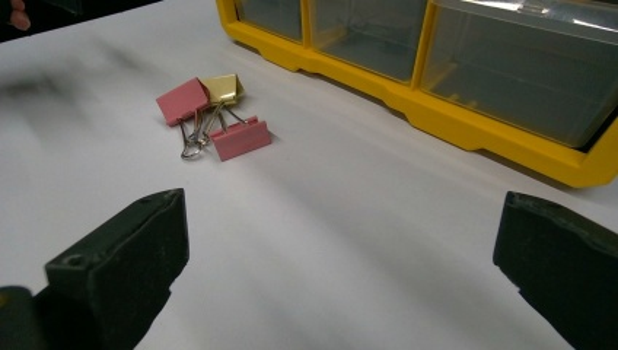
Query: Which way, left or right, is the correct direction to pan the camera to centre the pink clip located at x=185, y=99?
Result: Left
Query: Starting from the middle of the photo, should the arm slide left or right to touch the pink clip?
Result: Left
